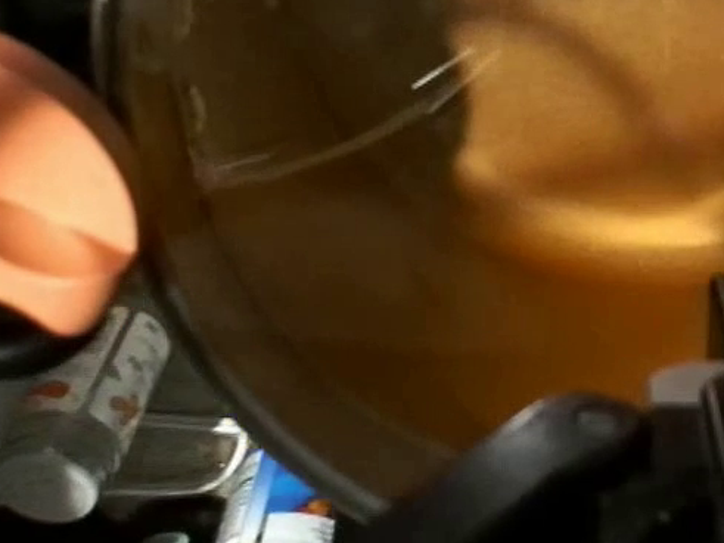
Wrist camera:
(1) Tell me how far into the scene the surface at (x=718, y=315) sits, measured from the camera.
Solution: 15cm
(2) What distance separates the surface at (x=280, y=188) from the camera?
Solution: 22cm
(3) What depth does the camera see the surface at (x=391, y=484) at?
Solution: 21cm
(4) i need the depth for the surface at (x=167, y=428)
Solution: 58cm
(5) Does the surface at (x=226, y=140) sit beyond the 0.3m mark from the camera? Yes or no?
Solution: no
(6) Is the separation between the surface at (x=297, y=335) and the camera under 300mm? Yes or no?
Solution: yes
